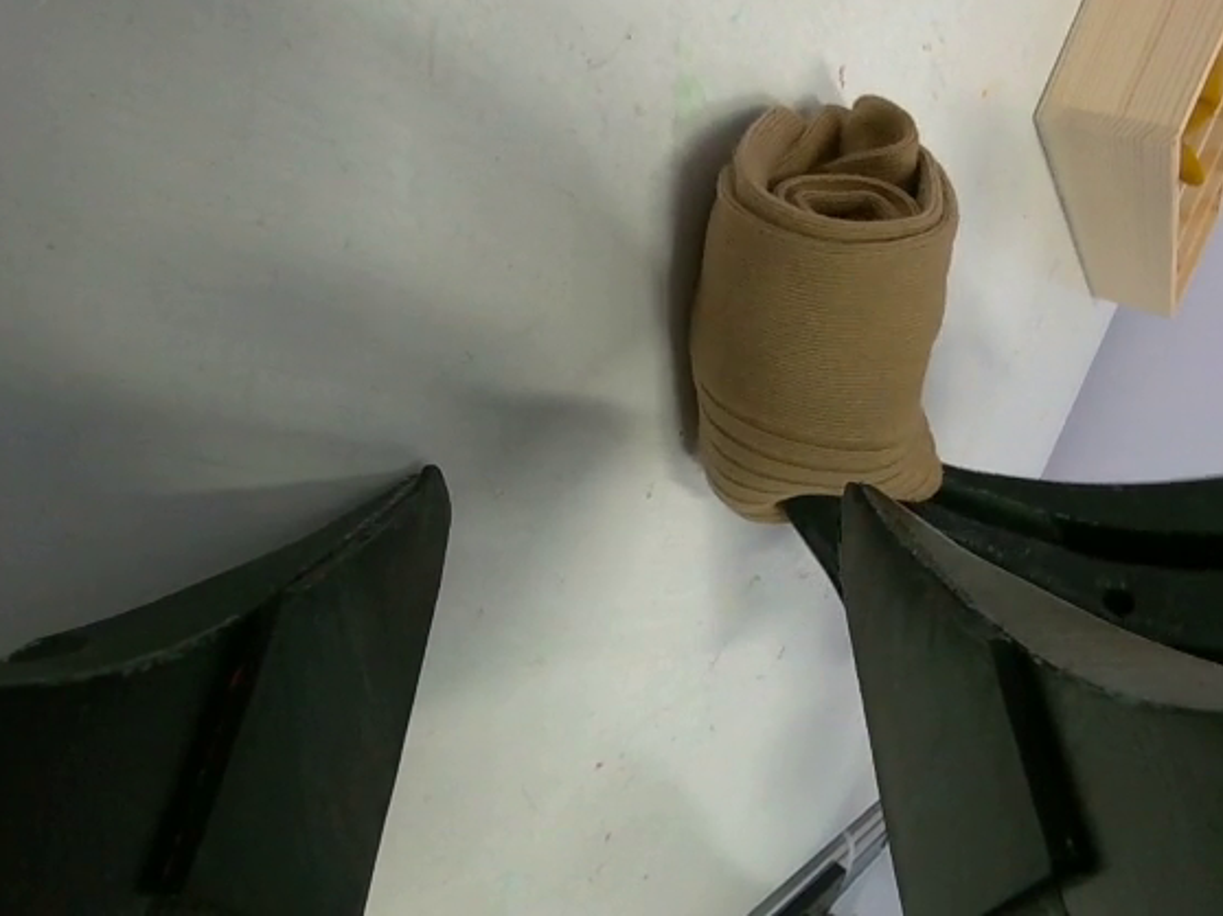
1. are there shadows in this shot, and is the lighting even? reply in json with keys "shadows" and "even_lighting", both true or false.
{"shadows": true, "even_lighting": false}
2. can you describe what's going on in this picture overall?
a rolled-up tan fabric bundle sits on a white, slightly marked surface, with dark gripper fingers reaching in from the bottom. another dark gripper-like part touches the lower end of the bundle from the right. part of a light wooden box with something yellow in it shows in the top right corner.
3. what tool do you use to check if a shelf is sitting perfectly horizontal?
a spirit level
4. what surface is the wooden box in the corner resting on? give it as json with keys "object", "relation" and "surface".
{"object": "wooden box", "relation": "on", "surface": "white tabletop"}
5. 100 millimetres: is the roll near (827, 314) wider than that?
No.
